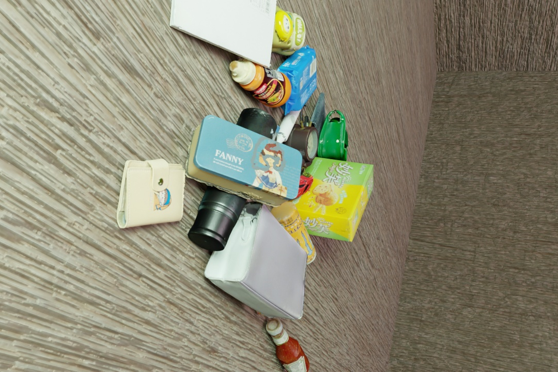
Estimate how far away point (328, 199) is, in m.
1.057
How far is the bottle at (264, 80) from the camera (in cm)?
82.4
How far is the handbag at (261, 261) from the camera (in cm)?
83.2
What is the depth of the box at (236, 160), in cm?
70.6
